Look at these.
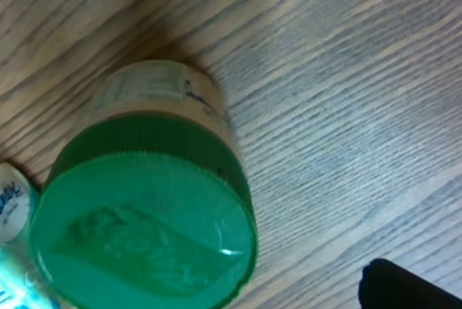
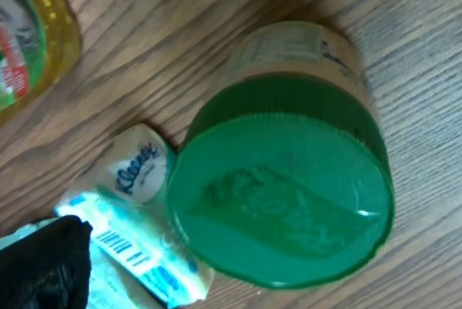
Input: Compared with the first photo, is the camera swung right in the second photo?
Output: no
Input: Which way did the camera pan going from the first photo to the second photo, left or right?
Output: left
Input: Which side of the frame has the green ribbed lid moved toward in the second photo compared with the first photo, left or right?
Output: right
